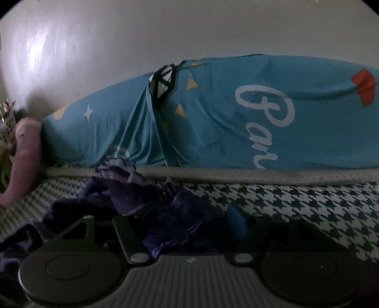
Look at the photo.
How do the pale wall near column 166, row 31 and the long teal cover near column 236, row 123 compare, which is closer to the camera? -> long teal cover
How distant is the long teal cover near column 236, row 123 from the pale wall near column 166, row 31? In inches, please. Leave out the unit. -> 9
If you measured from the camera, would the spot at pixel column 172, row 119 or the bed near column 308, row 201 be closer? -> bed near column 308, row 201
